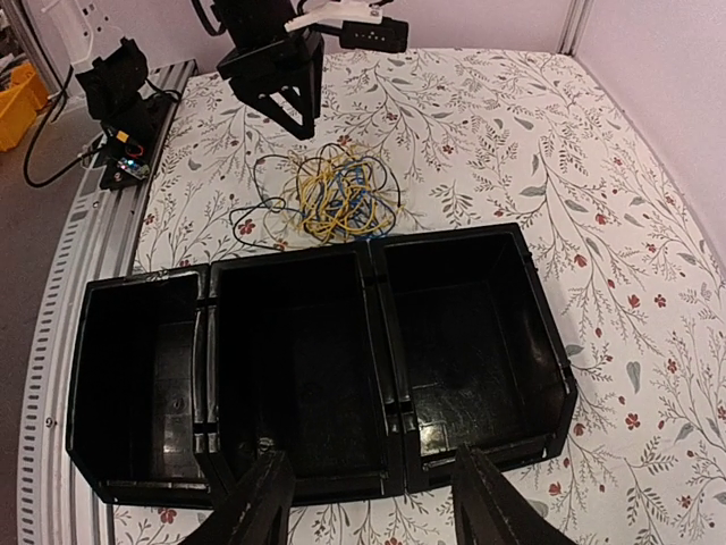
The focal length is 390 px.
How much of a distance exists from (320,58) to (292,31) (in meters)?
0.052

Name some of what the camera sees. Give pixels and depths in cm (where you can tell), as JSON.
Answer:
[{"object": "tray", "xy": [306, 284], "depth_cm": 30.6}, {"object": "yellow bin", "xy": [17, 102]}]

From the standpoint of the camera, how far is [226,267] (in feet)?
0.896

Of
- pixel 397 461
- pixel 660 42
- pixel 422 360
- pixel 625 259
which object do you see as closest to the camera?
pixel 397 461

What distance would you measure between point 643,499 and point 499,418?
0.167 metres

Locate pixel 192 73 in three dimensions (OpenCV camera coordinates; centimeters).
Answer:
(-30.7, -34.9, 57.9)

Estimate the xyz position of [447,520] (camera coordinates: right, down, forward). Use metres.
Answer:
(0.063, 0.192, 0.249)

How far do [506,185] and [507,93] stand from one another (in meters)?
0.200

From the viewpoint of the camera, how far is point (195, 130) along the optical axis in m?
0.480

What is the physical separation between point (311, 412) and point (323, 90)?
0.434 meters

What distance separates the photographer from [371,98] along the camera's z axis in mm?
500

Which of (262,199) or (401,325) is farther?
(262,199)

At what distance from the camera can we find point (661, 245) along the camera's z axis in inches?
14.59

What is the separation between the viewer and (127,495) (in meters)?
0.221

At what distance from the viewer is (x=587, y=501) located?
9.66 inches

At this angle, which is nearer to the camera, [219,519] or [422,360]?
[219,519]

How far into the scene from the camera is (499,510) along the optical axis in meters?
0.063

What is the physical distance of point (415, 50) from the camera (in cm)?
57.5
